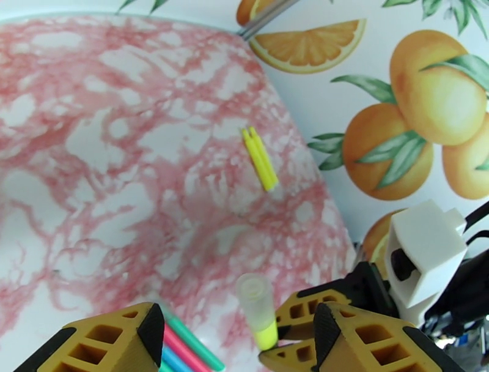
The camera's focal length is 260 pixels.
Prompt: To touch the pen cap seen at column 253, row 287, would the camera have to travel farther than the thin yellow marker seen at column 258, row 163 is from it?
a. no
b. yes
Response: a. no

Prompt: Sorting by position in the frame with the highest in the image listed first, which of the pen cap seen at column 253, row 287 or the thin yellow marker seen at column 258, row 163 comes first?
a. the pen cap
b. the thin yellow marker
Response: b. the thin yellow marker

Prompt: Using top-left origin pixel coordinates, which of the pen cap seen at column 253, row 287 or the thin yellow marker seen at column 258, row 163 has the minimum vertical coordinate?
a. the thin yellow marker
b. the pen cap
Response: a. the thin yellow marker

